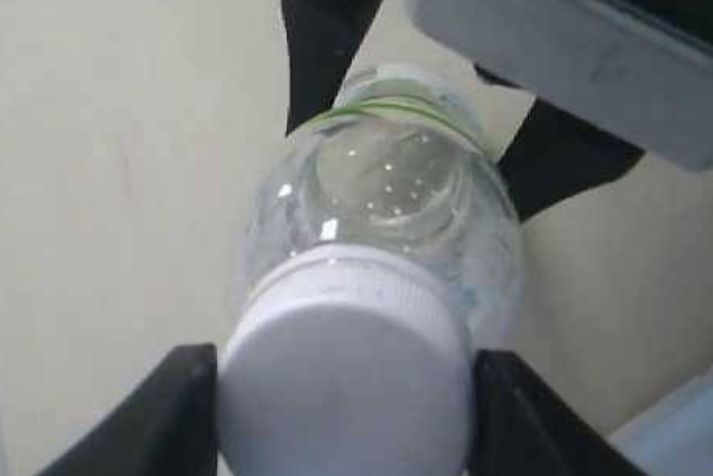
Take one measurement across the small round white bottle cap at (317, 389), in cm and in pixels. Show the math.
True span ≈ 3.6 cm
Opposite edges: (219, 389), (471, 389)
Apparent span = 471 - 219 = 252 px
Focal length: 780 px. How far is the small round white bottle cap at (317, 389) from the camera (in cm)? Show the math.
Depth = focal length × true span / apparent span = 780 × 3.6 / 252 = 11.1 cm
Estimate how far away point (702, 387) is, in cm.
28.3
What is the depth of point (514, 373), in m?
0.109
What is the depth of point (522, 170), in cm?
21.7
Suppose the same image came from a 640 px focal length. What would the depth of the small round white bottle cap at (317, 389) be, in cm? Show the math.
Depth = focal length × true span / apparent span = 640 × 3.6 / 252 = 9.1 cm
